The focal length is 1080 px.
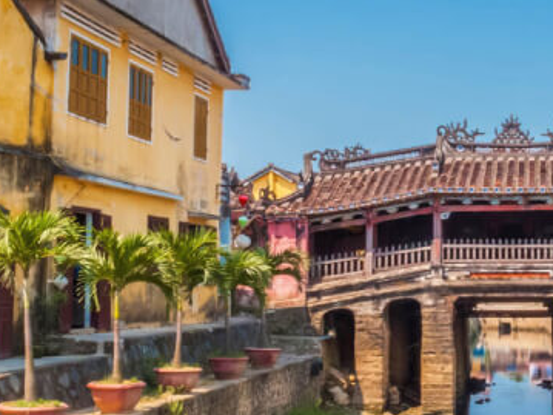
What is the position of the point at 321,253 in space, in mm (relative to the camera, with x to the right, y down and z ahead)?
(1211, 1244, 29152)

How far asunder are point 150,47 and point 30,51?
3824mm

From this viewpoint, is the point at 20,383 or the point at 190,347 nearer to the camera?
the point at 20,383

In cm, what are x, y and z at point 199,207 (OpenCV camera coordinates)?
(-150, 0, 2197)

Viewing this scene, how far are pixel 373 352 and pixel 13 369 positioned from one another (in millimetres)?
13589

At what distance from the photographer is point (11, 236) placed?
437 inches

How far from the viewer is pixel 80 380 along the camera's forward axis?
1373 centimetres

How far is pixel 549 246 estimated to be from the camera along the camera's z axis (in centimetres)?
2516

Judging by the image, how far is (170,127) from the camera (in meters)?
20.2

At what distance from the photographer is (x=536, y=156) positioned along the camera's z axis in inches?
1060

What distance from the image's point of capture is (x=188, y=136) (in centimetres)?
2117

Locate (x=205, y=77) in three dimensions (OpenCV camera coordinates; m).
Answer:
(-1.38, -2.58, 21.96)

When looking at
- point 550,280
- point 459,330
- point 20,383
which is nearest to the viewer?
point 20,383

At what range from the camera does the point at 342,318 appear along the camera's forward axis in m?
29.6

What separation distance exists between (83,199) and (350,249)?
13.2 meters

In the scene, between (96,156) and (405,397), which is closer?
(96,156)

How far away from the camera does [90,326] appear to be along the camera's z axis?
17898 millimetres

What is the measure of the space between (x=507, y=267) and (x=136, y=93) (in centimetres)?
1048

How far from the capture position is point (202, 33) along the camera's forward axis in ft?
70.2

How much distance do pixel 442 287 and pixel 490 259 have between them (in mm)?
1335

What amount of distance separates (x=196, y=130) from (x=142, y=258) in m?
8.46

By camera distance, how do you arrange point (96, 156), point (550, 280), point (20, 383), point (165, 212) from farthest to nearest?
point (550, 280)
point (165, 212)
point (96, 156)
point (20, 383)

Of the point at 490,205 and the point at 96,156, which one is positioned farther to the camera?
the point at 490,205
